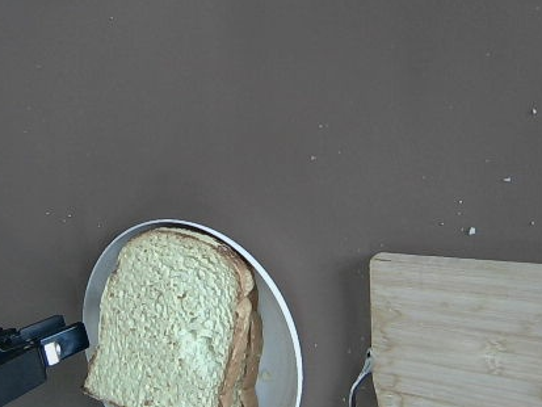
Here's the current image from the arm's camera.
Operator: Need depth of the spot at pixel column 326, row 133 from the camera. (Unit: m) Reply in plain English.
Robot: The camera is 0.41 meters from the spot at pixel column 326, row 133.
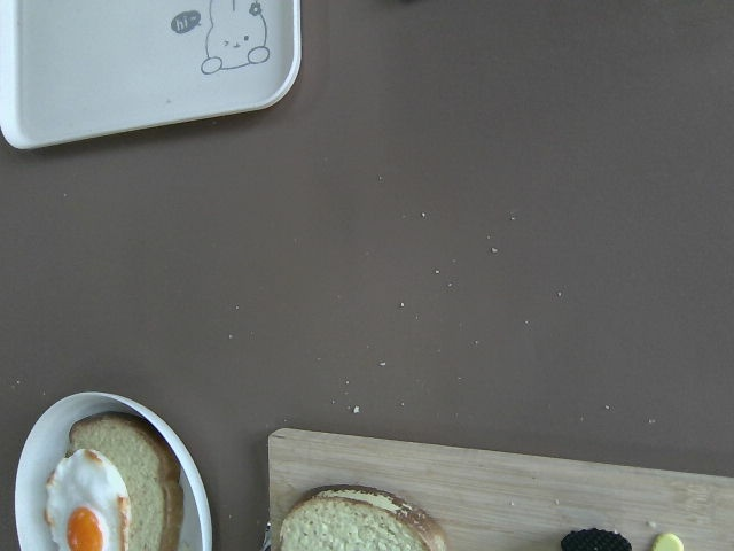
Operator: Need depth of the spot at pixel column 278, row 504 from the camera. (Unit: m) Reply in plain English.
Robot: The camera is 0.35 meters from the spot at pixel column 278, row 504.
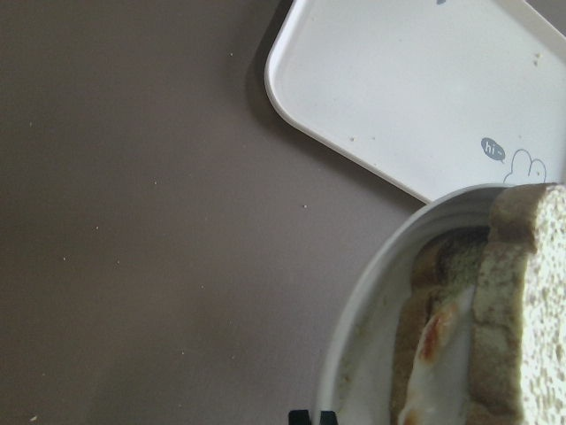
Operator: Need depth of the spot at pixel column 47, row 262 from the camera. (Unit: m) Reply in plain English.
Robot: The camera is 0.21 meters from the spot at pixel column 47, row 262.
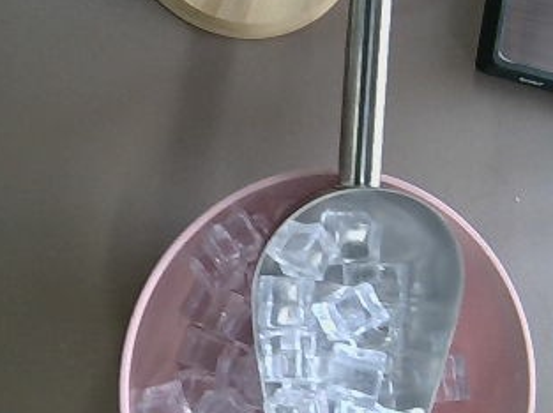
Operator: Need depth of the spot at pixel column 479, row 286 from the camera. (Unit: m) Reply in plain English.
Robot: The camera is 0.42 meters from the spot at pixel column 479, row 286.
